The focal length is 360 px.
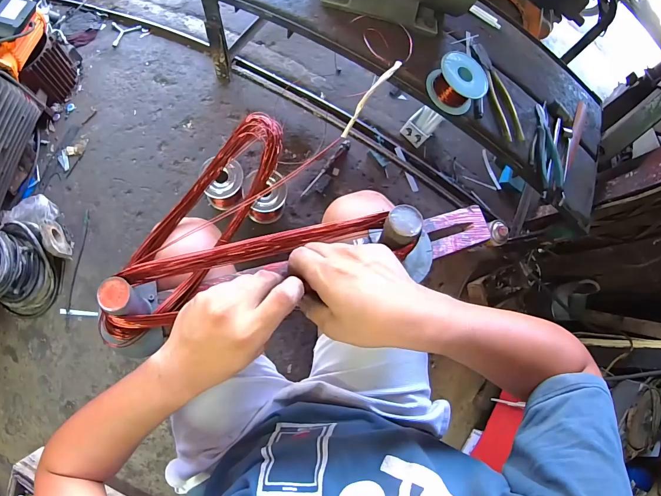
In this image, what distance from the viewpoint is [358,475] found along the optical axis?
1.052 feet

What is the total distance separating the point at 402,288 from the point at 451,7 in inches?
23.03

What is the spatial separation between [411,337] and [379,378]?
0.584ft

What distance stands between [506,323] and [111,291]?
0.38 meters

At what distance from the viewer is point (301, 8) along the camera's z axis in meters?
0.61

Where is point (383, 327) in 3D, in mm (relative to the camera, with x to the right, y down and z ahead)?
(45, 65, 291)

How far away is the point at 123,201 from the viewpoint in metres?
0.84

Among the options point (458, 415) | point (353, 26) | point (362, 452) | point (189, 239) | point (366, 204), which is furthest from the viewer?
point (458, 415)

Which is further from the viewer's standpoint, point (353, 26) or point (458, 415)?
point (458, 415)

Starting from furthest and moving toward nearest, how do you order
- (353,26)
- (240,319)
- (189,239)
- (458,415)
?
(458,415) > (353,26) > (189,239) > (240,319)

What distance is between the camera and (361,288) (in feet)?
0.98

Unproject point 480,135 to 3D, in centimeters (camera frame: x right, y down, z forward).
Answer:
(31.1, -22.0, 66.7)

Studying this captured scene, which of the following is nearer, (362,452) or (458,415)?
(362,452)

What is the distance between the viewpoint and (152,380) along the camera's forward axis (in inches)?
11.29

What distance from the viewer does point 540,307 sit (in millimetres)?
1074

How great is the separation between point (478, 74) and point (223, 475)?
2.448 feet

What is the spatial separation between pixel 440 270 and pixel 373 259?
2.331 ft

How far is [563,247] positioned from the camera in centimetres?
91.3

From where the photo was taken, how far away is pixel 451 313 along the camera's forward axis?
0.31 metres

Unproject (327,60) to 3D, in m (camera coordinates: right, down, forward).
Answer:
(0.010, -0.569, 1.008)

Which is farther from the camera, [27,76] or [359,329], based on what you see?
[27,76]

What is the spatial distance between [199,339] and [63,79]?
102.1cm

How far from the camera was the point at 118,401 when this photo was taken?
0.28 meters
